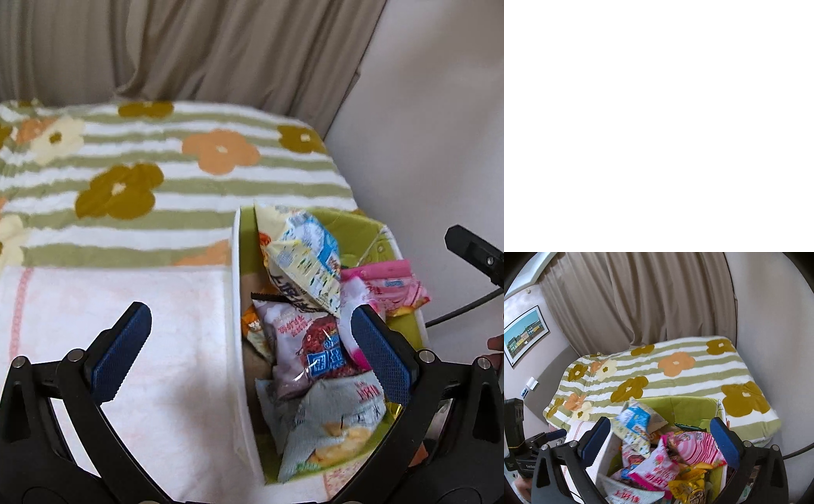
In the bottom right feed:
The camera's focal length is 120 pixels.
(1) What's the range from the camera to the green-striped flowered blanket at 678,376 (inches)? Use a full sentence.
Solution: Relative to the camera, the green-striped flowered blanket at 678,376 sits at a depth of 31.5 in.
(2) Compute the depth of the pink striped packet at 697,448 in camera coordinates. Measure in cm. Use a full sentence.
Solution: From where the picture was taken, the pink striped packet at 697,448 is about 16.1 cm away.
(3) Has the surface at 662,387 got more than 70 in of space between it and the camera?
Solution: No
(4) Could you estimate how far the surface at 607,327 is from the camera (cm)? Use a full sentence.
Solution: In camera coordinates, the surface at 607,327 has a depth of 126.3 cm.
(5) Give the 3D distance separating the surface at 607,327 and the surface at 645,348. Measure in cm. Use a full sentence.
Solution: distance from the surface at 607,327 to the surface at 645,348 is roughly 59.6 cm
